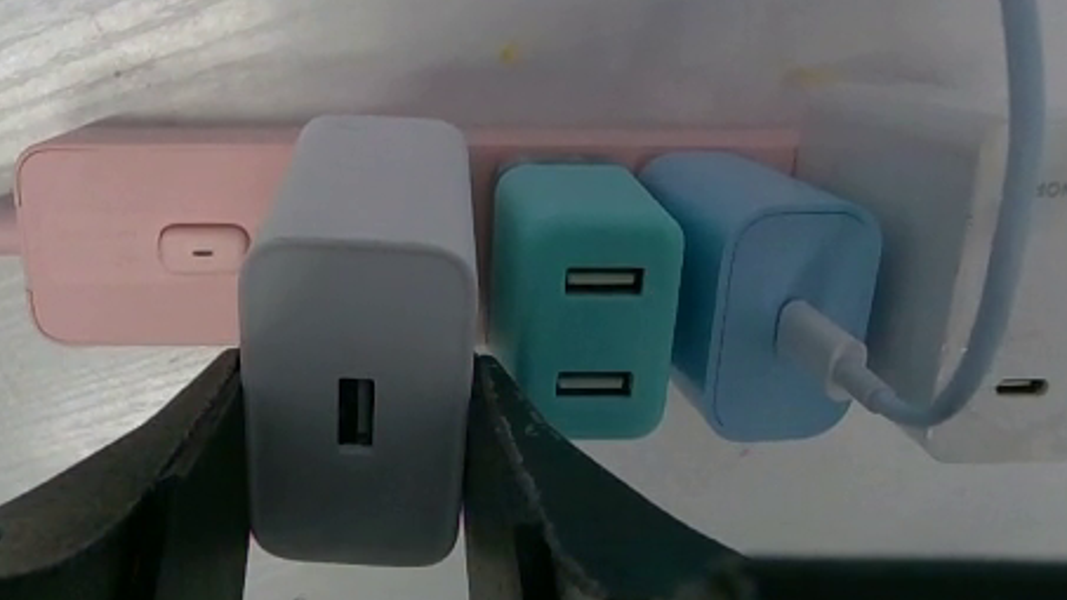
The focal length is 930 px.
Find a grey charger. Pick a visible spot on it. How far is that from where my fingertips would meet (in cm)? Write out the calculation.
Where the fingertips would meet: at (365, 372), depth: about 14.9 cm
Grey charger: at (361, 269), depth: about 12.0 cm
Forward = object depth - fingertip depth = 12.0 - 14.9 = -2.9 cm
Right of the fingertips: about 0.1 cm
Down from the fingertips: about -1.7 cm
Total distance = sqrt(forward^2 + right^2 + down^2) = sqrt((-2.9)^2 + 0.1^2 + (-1.7)^2) = 3.4 cm
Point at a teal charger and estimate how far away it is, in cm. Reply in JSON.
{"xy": [585, 267], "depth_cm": 14.4}
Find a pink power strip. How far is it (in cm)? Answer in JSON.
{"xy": [140, 220], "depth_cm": 18.5}
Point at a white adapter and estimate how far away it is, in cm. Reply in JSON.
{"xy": [905, 151], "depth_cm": 14.8}
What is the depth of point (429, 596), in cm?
24.6
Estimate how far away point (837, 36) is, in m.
0.20
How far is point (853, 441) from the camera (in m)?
0.24
